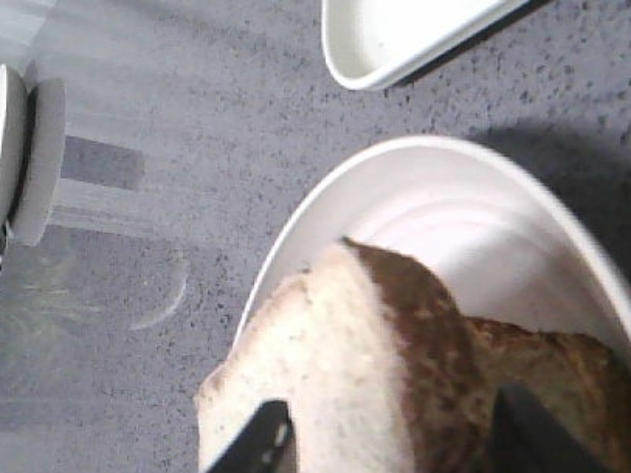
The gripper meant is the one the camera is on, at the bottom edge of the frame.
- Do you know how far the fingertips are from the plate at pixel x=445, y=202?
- approx. 9.5cm
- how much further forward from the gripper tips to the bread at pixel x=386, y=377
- approx. 2.2cm
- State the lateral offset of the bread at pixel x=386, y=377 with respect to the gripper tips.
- 0.3cm to the left
